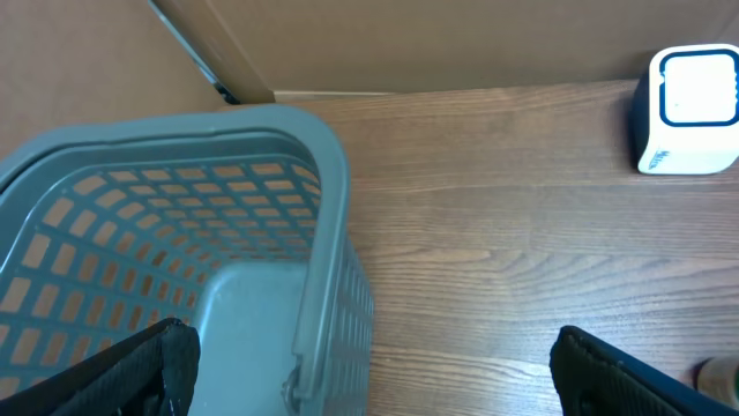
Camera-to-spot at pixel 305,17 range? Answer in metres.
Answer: 0.546 m.
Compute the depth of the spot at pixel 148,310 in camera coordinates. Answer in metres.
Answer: 0.411 m.
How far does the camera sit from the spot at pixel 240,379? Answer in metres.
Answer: 0.449 m.
